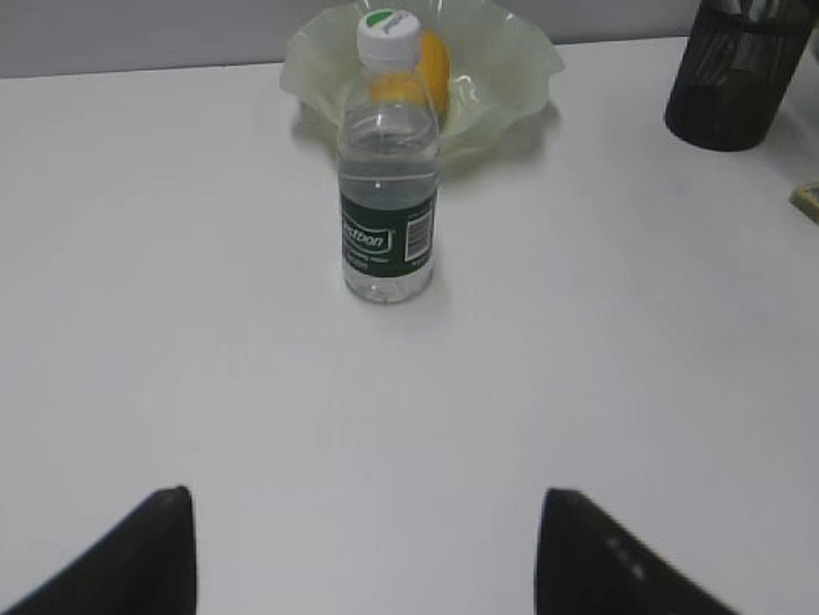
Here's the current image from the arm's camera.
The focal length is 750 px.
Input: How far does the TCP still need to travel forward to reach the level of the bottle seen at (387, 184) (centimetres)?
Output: 32.1 cm more.
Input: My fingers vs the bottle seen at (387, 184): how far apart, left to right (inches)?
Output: Something like 0.7 in to the right.
